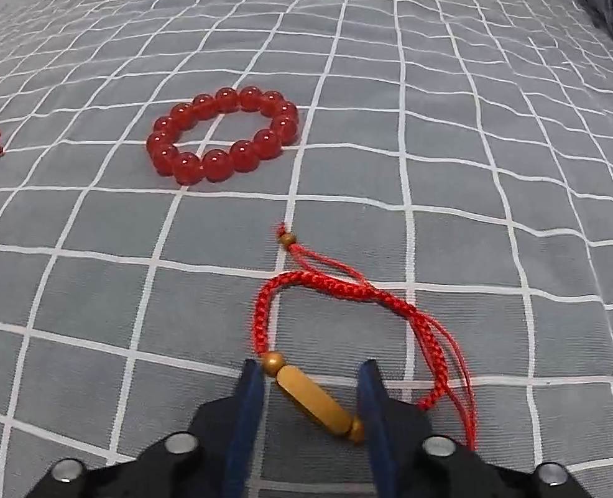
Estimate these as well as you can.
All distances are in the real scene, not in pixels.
<question>Tell me how far it is between the spot at pixel (x=410, y=317) and the spot at pixel (x=21, y=143). Tell me briefly.</question>
<answer>roughly 0.24 metres</answer>
<question>Roughly how much farther back than the spot at pixel (x=410, y=317) is the spot at pixel (x=311, y=134)? Tell me briefly.</question>
<answer>Roughly 0.06 metres farther from the camera.</answer>
<question>Could you estimate how far the spot at pixel (x=117, y=457) is from the camera? Tell me briefly.</question>
<answer>Close to 0.10 metres.</answer>
<question>At what distance from the camera does the spot at pixel (x=21, y=143) appear? Tell me briefly.</question>
<answer>0.19 metres.</answer>
